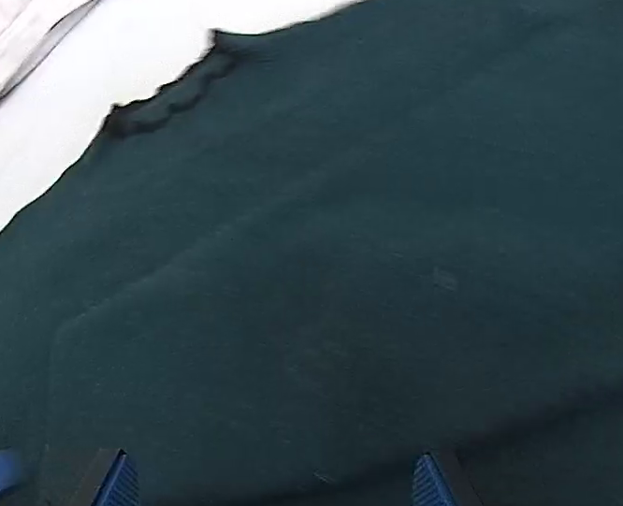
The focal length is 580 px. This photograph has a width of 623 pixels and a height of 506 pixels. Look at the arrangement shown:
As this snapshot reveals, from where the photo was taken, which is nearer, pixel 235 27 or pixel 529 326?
pixel 529 326

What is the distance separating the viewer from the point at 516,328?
131 millimetres

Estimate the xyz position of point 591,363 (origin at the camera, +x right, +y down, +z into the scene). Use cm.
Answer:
(6.2, 2.3, 11.5)

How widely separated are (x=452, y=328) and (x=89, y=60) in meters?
0.467

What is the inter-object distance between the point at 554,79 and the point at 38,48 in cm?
64.4

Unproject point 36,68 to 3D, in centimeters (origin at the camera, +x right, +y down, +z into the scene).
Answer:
(-33.2, -23.5, 62.8)

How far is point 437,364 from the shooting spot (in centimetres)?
13.7

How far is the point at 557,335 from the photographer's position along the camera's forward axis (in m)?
0.124

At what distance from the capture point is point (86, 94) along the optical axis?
429mm

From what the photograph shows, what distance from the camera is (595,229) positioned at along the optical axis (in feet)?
0.435

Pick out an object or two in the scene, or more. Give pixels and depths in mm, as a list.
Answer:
- sweater [477,180]: 163 mm

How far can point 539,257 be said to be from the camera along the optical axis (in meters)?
0.136

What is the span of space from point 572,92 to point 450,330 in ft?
0.286

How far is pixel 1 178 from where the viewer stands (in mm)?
448

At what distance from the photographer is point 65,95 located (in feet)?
1.532

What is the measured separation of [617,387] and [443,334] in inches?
1.82

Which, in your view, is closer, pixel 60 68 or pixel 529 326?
pixel 529 326
